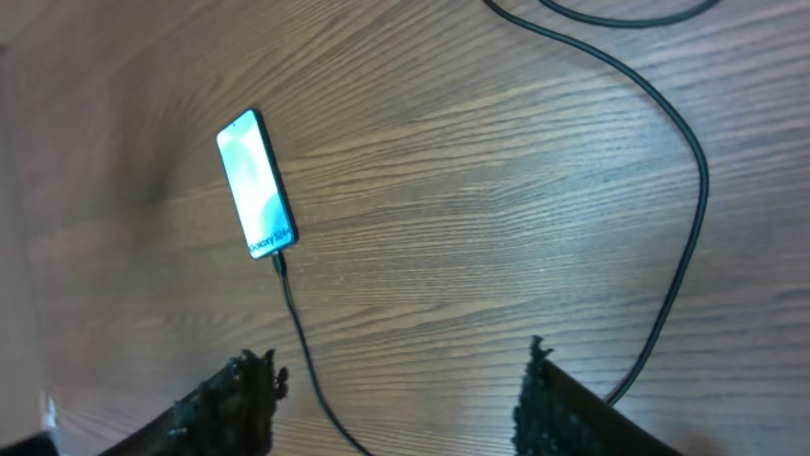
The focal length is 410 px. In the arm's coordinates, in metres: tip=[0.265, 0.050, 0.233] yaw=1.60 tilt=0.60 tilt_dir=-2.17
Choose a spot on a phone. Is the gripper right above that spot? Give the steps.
Phone: pixel (243, 141)
Spot straight below the gripper: (561, 246)
Offset right in the picture ≈ -0.340 m
Offset up in the picture ≈ 0.095 m
Picture right, in the arm's axes = (cos(yaw), sin(yaw)) = (cos(1.60), sin(1.60)) = (-0.029, 1.000)
Picture up, in the arm's axes = (-sin(yaw), cos(yaw)) = (-1.000, -0.029)
Move = offset right × picture right + offset up × picture up = -0.340 × (-0.029, 1.000) + 0.095 × (-1.000, -0.029) = (-0.085, -0.343) m
Goal = tip + move = (0.265, 0.050) + (-0.085, -0.343) = (0.180, -0.293) m
Length of the move = √((-0.085)² + (-0.343)²) = 0.353 m
Lined up (within 0.02 m)? 0.353 ≥ 0.02, so no
